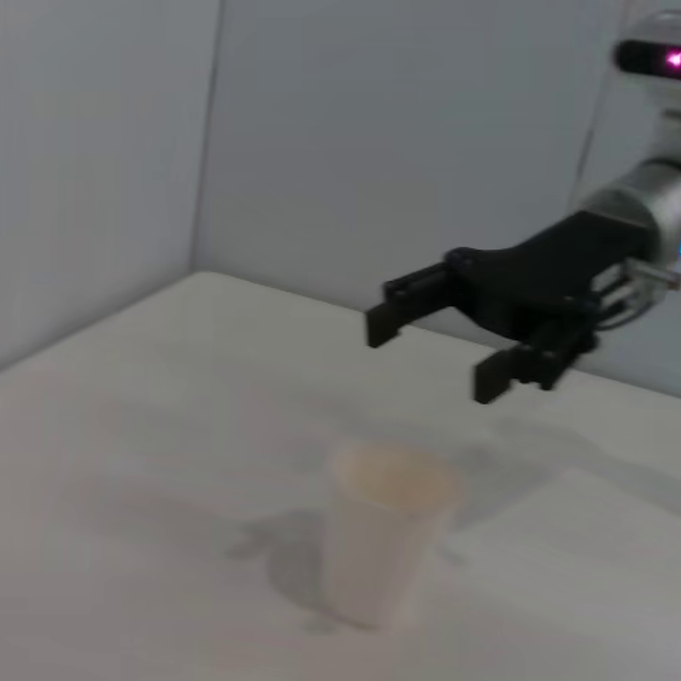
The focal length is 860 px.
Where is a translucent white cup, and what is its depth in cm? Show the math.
Location: (363, 549)
Endpoints: (383, 626), (397, 449)
Size in the image = √((397 - 383)² + (626 - 449)²) = 178 px
Real size ≈ 9.6 cm
Distance = focal length · real size / size in the image = 860 · 9.6 / 178 = 46.4 cm
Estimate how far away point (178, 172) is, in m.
0.886
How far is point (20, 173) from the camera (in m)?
0.628
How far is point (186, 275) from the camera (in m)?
0.991
